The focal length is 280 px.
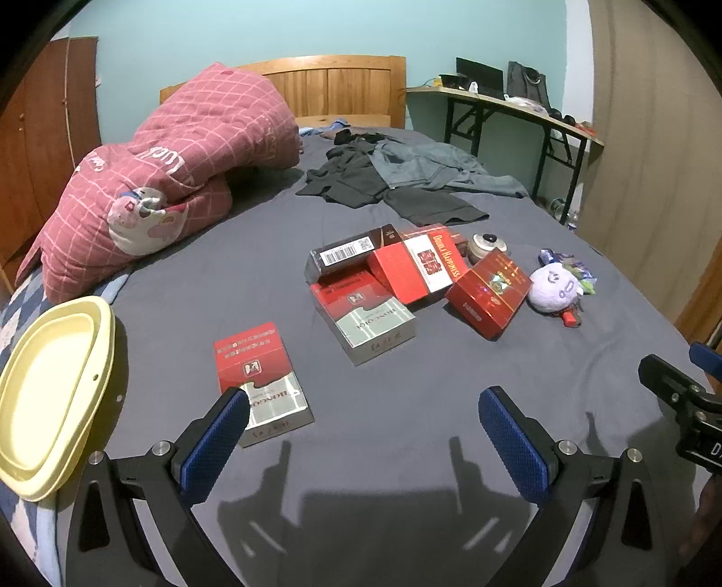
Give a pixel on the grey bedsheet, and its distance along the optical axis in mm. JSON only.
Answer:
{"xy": [406, 451], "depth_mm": 158}

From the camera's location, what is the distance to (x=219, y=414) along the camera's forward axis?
0.09 m

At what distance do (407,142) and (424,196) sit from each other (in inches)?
27.05

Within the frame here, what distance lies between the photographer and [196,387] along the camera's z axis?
0.630 ft

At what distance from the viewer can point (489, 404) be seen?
9.9 centimetres

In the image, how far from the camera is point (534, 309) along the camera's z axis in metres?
0.25

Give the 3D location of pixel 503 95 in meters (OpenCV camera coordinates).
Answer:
(0.717, -1.114, 0.997)

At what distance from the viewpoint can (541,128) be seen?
1372mm

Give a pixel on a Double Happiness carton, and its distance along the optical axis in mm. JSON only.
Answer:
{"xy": [419, 266], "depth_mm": 247}

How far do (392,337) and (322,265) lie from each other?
0.09 m

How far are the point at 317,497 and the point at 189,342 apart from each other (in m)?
0.18

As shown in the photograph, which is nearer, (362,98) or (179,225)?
(179,225)

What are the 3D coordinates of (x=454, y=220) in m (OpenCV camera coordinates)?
(0.134, -0.134, 0.394)

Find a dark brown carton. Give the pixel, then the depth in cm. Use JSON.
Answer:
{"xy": [347, 253], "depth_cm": 24.5}

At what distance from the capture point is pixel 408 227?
37.5 centimetres

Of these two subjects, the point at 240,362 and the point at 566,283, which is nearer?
the point at 240,362

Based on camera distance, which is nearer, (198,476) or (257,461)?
(198,476)

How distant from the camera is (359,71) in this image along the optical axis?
113.0 cm

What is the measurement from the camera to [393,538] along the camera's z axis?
0.12 meters

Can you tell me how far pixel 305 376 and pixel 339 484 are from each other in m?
0.09

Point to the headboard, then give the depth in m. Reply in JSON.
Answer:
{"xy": [334, 86], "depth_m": 1.173}
